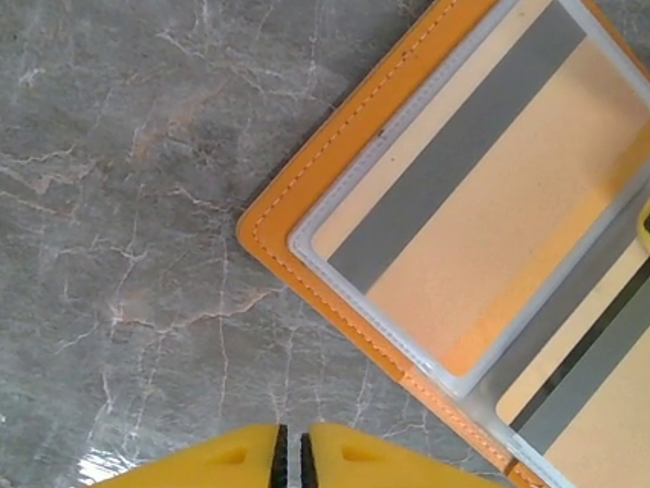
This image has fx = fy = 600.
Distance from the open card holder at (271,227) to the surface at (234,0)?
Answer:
About 5.5 centimeters
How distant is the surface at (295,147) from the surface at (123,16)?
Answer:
About 5.1 centimeters
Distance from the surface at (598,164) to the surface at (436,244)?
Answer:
About 4.8 centimeters
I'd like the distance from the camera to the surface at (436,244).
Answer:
About 14.9 centimeters
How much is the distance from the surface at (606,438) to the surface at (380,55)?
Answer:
About 11.8 centimeters
